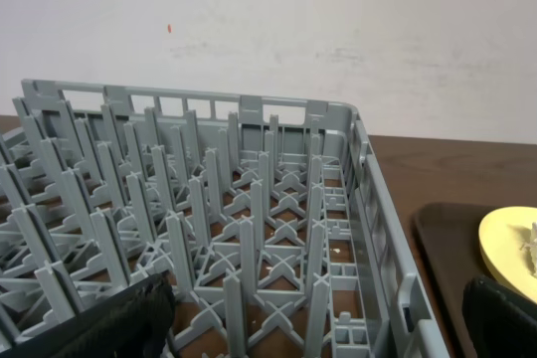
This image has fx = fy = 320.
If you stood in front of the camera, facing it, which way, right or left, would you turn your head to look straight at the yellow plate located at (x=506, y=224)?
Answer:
Left.
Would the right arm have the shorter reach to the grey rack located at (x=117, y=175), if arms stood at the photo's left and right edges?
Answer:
No.
